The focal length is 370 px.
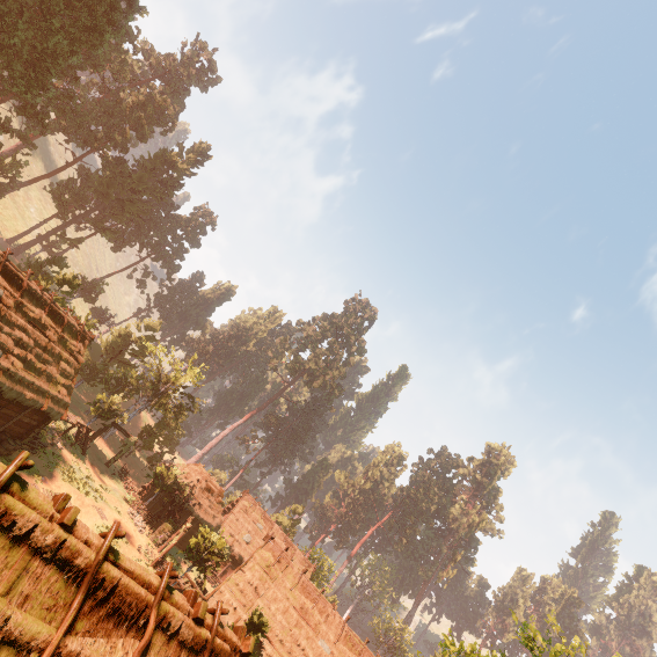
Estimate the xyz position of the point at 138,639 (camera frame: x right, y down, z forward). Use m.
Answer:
(-3.81, 6.21, 7.14)

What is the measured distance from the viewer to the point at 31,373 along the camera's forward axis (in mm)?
21620

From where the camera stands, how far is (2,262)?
19.7 meters

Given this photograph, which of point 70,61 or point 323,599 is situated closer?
point 323,599

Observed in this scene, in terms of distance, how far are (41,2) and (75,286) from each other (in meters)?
22.8

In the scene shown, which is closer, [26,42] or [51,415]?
[51,415]

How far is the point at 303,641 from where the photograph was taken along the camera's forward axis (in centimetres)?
2188

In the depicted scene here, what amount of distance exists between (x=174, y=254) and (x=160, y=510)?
4532cm

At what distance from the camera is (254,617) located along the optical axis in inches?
756

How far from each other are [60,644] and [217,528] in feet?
121

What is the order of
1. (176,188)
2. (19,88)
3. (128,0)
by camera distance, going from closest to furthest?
1. (19,88)
2. (128,0)
3. (176,188)

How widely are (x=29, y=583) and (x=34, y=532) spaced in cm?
78

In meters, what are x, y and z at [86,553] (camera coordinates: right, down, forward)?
(-4.49, 4.17, 6.63)

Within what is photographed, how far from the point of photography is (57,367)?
24.0 m

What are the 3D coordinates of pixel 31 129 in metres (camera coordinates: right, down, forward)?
(-34.85, -23.28, 43.22)

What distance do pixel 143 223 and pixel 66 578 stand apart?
61.4 meters

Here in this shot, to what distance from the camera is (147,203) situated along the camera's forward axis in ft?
204

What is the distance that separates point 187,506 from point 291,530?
27.9m

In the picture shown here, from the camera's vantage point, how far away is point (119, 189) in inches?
2187

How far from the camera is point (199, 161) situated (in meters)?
62.0

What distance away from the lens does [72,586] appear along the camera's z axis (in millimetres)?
6414

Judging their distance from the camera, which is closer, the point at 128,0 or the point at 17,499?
the point at 17,499

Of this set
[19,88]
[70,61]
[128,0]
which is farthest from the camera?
[70,61]
